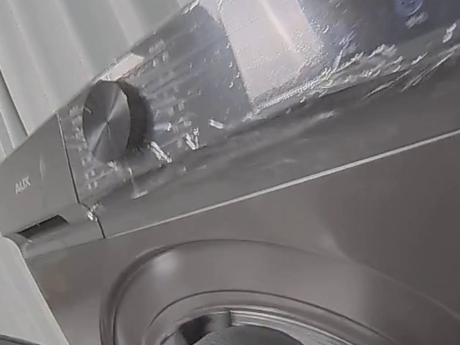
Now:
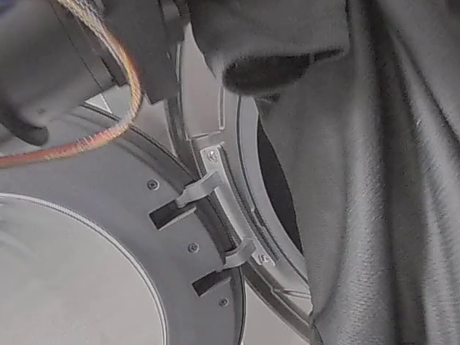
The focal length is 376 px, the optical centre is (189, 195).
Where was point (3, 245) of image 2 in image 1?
out of view
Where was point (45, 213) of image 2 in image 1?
out of view
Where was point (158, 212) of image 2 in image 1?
out of view
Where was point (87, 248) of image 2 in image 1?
out of view
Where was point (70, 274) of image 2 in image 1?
out of view
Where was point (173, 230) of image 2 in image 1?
out of view
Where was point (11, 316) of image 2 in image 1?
out of view
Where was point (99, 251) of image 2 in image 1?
out of view
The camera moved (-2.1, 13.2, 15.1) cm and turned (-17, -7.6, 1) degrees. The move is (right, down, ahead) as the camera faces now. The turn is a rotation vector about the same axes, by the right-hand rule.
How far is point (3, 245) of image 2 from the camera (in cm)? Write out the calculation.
Same point in image 1: out of view, so can't triangulate
Depth by eye ≈ 30.4 cm
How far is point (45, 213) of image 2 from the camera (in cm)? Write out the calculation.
Same point in image 1: out of view, so can't triangulate
Depth by eye ≈ 30.1 cm
